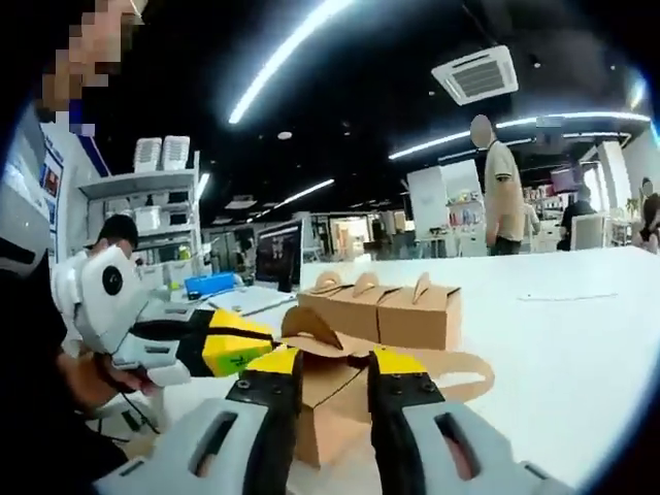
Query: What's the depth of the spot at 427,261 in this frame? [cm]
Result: The depth is 103.4 centimeters.
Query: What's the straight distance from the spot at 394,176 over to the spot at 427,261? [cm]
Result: I'd say 475.0 centimeters.
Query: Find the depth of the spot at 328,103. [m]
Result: Roughly 2.356 meters from the viewpoint.
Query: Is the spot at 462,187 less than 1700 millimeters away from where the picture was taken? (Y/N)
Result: N
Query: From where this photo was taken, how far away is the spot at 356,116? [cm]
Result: Roughly 269.0 centimeters.
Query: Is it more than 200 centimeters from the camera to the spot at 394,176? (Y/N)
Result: Y
